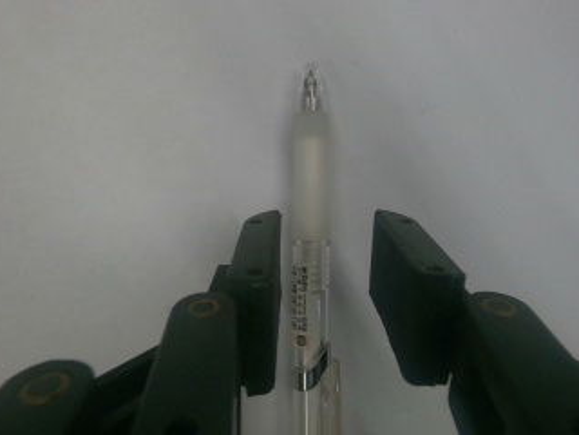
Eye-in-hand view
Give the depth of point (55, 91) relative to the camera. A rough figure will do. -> About 118 millimeters.
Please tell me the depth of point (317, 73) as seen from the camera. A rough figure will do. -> About 130 millimeters.
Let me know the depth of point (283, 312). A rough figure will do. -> About 120 millimeters.
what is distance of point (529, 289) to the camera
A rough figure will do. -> About 139 millimeters.
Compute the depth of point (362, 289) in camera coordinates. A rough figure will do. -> About 130 millimeters.
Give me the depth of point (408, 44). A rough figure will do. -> About 136 millimeters.
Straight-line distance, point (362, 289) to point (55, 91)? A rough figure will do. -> About 114 millimeters.
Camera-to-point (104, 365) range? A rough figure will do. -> About 116 millimeters.
